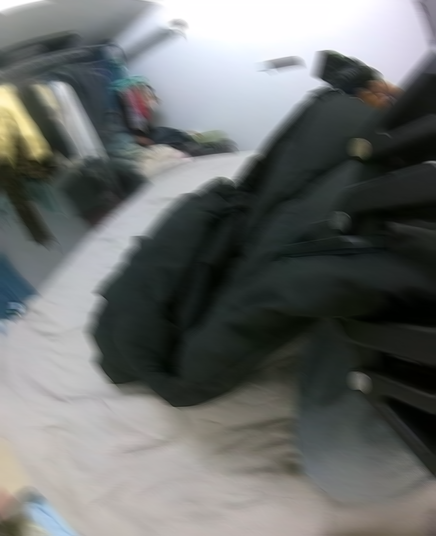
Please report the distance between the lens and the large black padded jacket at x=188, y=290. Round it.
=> Approximately 12 inches
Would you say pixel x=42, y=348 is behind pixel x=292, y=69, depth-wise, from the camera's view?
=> No
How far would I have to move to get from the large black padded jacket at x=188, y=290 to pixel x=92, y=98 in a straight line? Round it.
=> Approximately 78 inches
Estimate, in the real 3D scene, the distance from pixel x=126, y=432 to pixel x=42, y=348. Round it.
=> Approximately 18 inches
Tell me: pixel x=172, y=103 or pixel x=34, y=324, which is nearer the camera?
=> Pixel x=34, y=324
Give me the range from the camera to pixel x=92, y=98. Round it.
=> Approximately 52 inches
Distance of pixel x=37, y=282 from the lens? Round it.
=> Approximately 75 inches
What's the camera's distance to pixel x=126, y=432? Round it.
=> Approximately 11 inches
